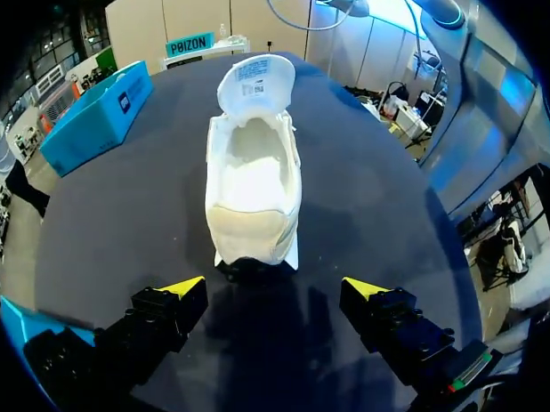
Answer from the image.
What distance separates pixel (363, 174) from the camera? 288 millimetres.
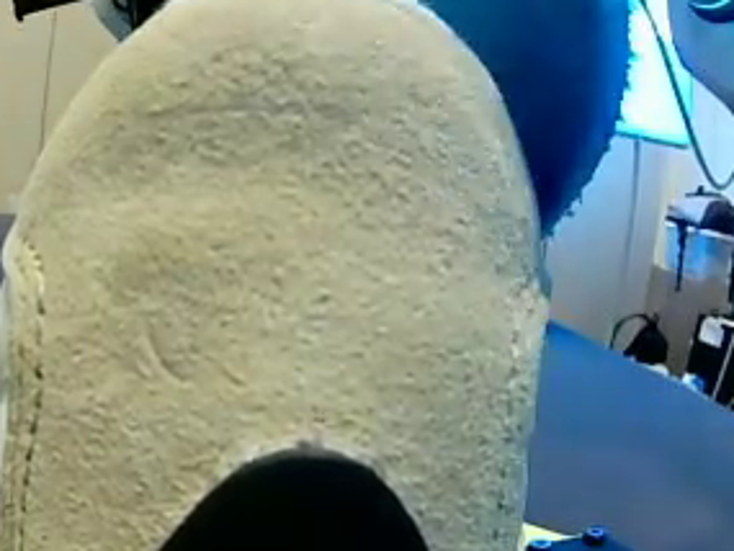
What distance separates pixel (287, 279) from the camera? 53 millimetres.
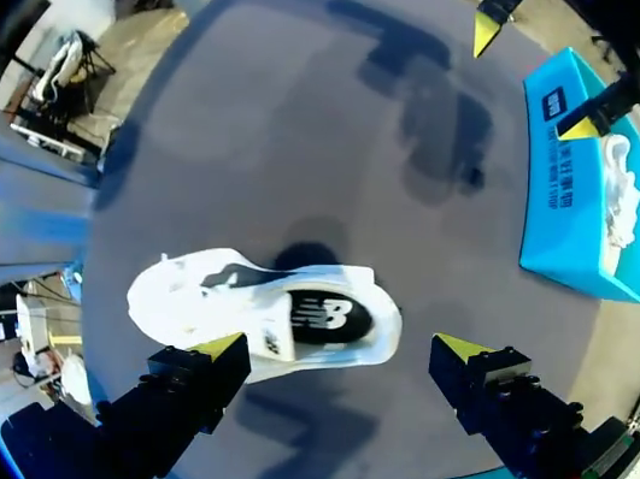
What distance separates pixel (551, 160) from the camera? 232 millimetres.
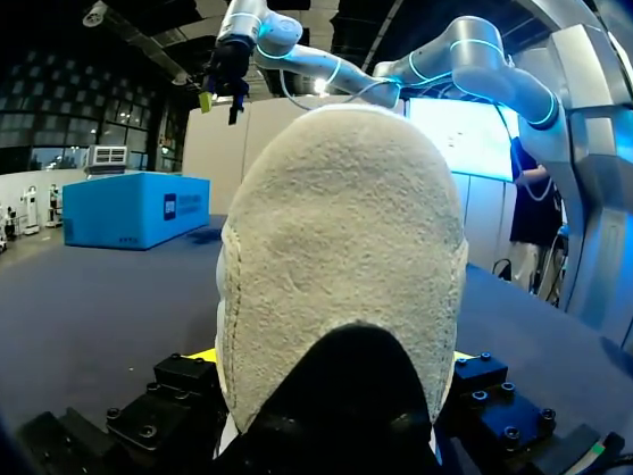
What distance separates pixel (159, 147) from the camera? 4819 millimetres.
